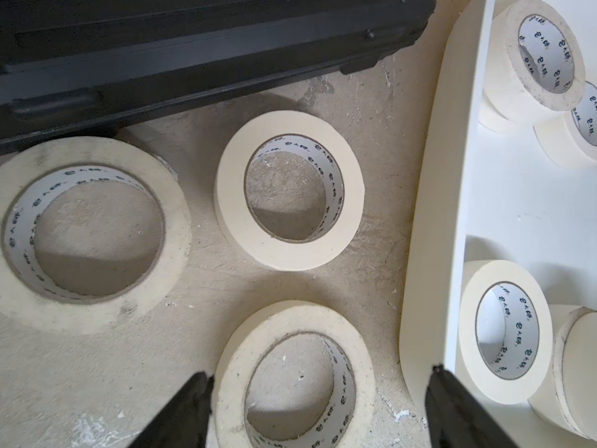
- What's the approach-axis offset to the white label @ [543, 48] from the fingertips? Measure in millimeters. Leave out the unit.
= 338
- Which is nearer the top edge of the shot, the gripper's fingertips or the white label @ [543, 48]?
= the white label @ [543, 48]
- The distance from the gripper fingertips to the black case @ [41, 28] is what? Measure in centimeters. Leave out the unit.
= 21.3
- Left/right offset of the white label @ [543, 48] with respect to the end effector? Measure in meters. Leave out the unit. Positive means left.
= -0.242
